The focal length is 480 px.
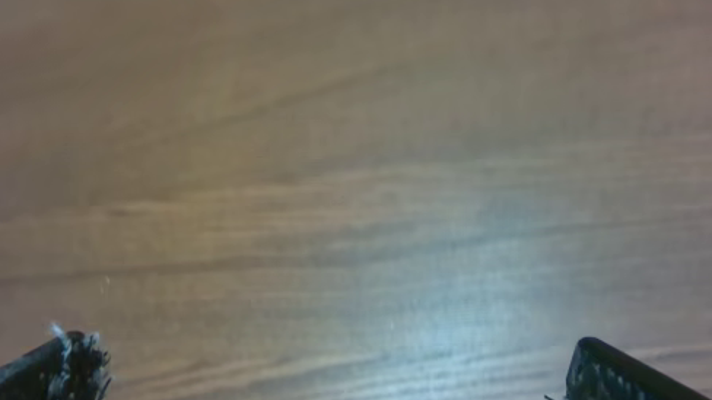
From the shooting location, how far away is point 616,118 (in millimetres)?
405

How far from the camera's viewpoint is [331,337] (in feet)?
1.27

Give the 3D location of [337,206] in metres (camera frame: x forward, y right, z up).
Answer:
(0.435, -0.017, -0.006)

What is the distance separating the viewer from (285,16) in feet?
1.82

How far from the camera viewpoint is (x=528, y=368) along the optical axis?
34.5 cm

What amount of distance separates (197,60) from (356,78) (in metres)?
0.21

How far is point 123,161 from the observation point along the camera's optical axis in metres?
0.52

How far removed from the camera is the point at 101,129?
1.814 ft

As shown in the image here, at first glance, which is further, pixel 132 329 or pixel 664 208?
pixel 132 329

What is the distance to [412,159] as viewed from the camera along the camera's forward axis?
0.44 meters

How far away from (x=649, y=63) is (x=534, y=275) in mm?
221

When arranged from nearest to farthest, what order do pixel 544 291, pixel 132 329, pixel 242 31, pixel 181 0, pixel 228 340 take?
pixel 544 291 < pixel 228 340 < pixel 132 329 < pixel 242 31 < pixel 181 0

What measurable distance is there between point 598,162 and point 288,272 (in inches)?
10.94

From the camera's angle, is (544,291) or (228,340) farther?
(228,340)

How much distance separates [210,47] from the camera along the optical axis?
56.6 cm

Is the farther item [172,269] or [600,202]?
[172,269]

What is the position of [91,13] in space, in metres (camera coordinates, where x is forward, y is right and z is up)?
(0.658, -0.383, 0.269)

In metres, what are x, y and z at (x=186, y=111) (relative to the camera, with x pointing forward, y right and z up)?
(0.531, -0.194, 0.101)

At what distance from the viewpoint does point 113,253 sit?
47.5 cm

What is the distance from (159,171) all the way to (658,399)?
1.661 feet

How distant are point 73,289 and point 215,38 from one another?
0.33m

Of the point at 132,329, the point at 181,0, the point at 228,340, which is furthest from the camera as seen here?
the point at 181,0

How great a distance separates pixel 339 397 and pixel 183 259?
199 millimetres
